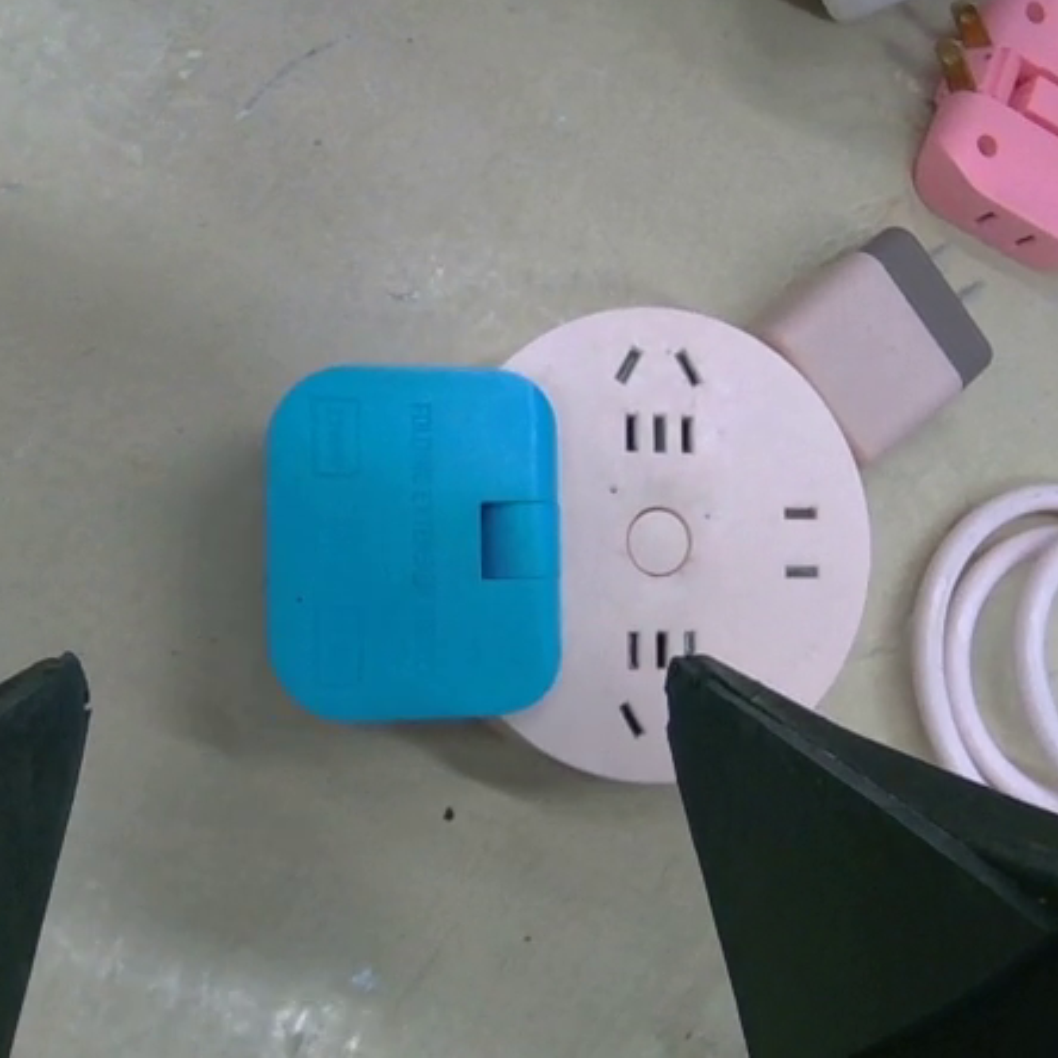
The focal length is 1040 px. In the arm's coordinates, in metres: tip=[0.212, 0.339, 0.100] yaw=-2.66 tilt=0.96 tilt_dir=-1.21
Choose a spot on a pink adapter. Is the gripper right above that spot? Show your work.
Pink adapter: pixel (1056, 98)
Spot straight below the gripper: (345, 675)
Error right in the picture ~ 0.185 m
Error up in the picture ~ 0.142 m
Picture right, in the arm's axes = (cos(yaw), sin(yaw)) = (cos(-2.66), sin(-2.66)) = (-0.886, -0.463)
Picture up, in the arm's axes = (-sin(yaw), cos(yaw)) = (0.463, -0.886)
Move = error right * picture right + error up * picture up = 0.185 * (-0.886, -0.463) + 0.142 * (0.463, -0.886) = (-0.098, -0.211) m
Goal = tip + move = (0.212, 0.339) + (-0.098, -0.211) = (0.114, 0.128) m
Distance to move = sqrt((-0.098)**2 + (-0.211)**2) = 0.233 m
Lined up (within 0.02 m)? 0.233 >= 0.02, so no
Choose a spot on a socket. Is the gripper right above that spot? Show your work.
Socket: pixel (711, 484)
Spot straight below the gripper: (345, 675)
Error right in the picture ~ 0.080 m
Error up in the picture ~ 0.038 m
Picture right, in the arm's axes = (cos(yaw), sin(yaw)) = (cos(-2.66), sin(-2.66)) = (-0.886, -0.463)
Picture up, in the arm's axes = (-sin(yaw), cos(yaw)) = (0.463, -0.886)
Move = error right * picture right + error up * picture up = 0.080 * (-0.886, -0.463) + 0.038 * (0.463, -0.886) = (-0.053, -0.071) m
Goal = tip + move = (0.212, 0.339) + (-0.053, -0.071) = (0.159, 0.268) m
Distance to move = sqrt((-0.053)**2 + (-0.071)**2) = 0.089 m
Lined up (within 0.02 m)? 0.089 >= 0.02, so no
